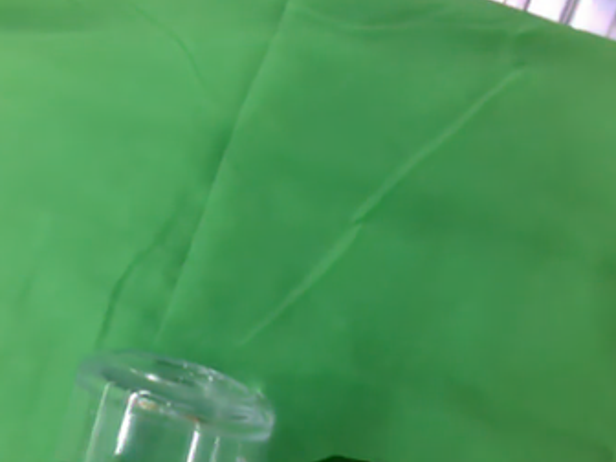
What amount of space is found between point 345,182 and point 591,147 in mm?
91

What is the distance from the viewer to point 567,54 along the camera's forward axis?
32.2 centimetres

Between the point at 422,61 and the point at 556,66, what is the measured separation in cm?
4.9

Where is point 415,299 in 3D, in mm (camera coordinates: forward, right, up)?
(326, 41, -27)

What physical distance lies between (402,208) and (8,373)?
0.171m

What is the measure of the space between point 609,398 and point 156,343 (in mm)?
173

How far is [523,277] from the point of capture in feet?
1.068

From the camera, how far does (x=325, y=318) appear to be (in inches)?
12.84

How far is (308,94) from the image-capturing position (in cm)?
32.3

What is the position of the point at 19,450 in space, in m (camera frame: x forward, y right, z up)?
(0.326, -0.117, -0.089)

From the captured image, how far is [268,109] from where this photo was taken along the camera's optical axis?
1.059 ft

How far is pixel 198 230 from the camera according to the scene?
324 mm

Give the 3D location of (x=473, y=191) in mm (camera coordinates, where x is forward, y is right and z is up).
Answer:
(324, 62, 15)

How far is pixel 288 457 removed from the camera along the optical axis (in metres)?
0.326

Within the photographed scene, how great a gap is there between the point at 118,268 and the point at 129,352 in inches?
1.34

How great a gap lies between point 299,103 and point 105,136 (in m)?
0.078

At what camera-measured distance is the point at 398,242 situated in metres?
0.325

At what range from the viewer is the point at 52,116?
32.2cm
